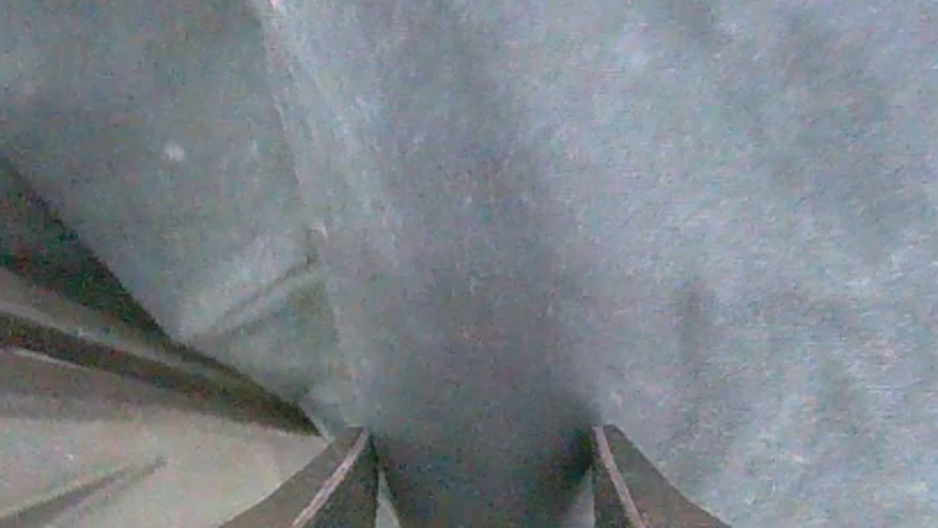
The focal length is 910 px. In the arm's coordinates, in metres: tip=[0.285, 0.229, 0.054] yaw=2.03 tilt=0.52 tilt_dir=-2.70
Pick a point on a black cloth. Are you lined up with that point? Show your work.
Black cloth: at (776, 125)
Where the gripper would land: (483, 432)
Offset right in the image ≈ 0.047 m
Offset up in the image ≈ 0.050 m
Image right, in the arm's axes = (cos(yaw), sin(yaw)) = (cos(2.03), sin(2.03)) = (-0.443, 0.896)
Image up, in the arm's axes = (-sin(yaw), cos(yaw)) = (-0.896, -0.443)
Move = offset right × image right + offset up × image up = 0.047 × (-0.443, 0.896) + 0.050 × (-0.896, -0.443) = (-0.066, 0.020) m
New position = tip + move = (0.285, 0.229) + (-0.066, 0.020) = (0.219, 0.249) m
Distance to move = √((-0.066)² + 0.020²) = 0.069 m
Lined up (within 0.02 m)? 0.069 ≥ 0.02, so no
